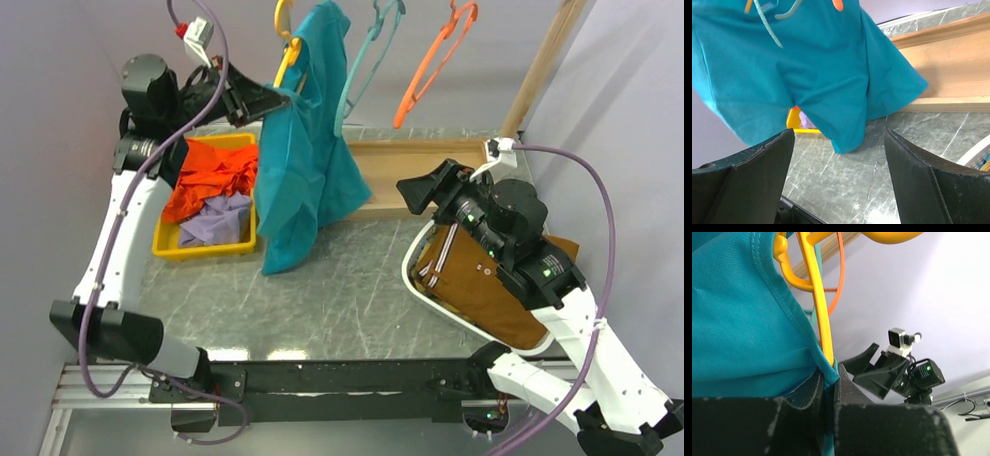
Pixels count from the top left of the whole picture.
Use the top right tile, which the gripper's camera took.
**How far ahead, along the approach direction, is the t-shirt seen at [822, 70] from the gripper fingers?
1) 14.1 inches
2) 4.9 inches
3) 8.4 inches**
3

**sideways offset the t-shirt seen at [822, 70] vs gripper
1) right by 1.6 inches
2) left by 1.6 inches**
2

